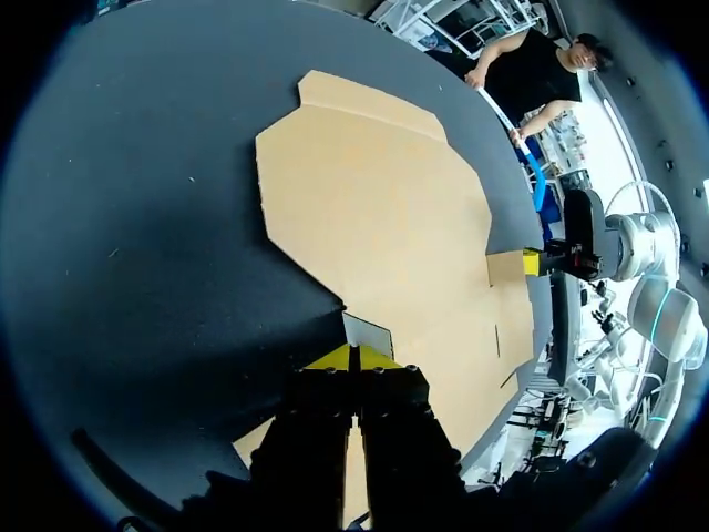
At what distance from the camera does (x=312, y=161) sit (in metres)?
0.13

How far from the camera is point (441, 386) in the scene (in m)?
0.16

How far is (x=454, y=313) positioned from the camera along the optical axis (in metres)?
0.18

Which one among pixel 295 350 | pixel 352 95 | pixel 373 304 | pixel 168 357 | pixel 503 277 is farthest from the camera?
pixel 503 277

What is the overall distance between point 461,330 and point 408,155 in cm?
16.2

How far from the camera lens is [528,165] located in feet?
10.37

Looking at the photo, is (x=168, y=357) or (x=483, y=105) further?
(x=483, y=105)

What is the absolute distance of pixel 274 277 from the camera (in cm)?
11.2

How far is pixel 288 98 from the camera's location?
0.13 meters

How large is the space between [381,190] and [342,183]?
32 millimetres

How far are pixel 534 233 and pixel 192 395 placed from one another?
2.024 feet

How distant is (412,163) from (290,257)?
0.14 meters

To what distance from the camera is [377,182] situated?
0.16m

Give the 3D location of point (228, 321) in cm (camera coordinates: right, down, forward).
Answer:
(-6.0, 2.9, 9.5)

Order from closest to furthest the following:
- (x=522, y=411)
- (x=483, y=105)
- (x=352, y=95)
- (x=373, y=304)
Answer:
(x=373, y=304) < (x=352, y=95) < (x=483, y=105) < (x=522, y=411)

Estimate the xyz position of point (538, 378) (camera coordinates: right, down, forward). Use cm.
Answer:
(143.9, 93.3, 124.6)

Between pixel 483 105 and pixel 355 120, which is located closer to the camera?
pixel 355 120

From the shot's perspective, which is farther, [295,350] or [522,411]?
[522,411]

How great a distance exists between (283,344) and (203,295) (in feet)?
0.15

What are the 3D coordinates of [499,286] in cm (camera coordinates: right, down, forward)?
(17.2, 3.2, 24.5)

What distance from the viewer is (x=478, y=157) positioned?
0.29 m

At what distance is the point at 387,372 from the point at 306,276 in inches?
2.60

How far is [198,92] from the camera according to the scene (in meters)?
0.10
